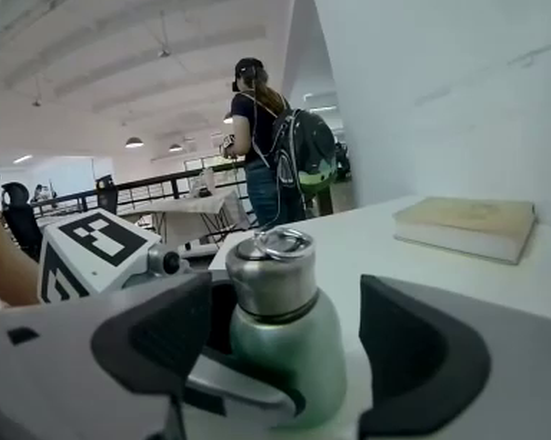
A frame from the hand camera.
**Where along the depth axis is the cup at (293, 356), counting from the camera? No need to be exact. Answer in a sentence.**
Looking through the camera, the cup at (293, 356) is about 12 centimeters away.

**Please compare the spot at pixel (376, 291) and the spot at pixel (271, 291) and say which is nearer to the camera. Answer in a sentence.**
When the spot at pixel (376, 291) and the spot at pixel (271, 291) are compared by distance to the camera, the closer is the spot at pixel (376, 291).

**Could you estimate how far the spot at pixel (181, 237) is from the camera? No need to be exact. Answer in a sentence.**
The spot at pixel (181, 237) has a depth from the camera of 231 centimeters.

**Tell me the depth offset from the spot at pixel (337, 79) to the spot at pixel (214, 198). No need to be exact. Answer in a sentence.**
Seen from the camera, the spot at pixel (214, 198) lies further off than the spot at pixel (337, 79) by about 92 centimeters.

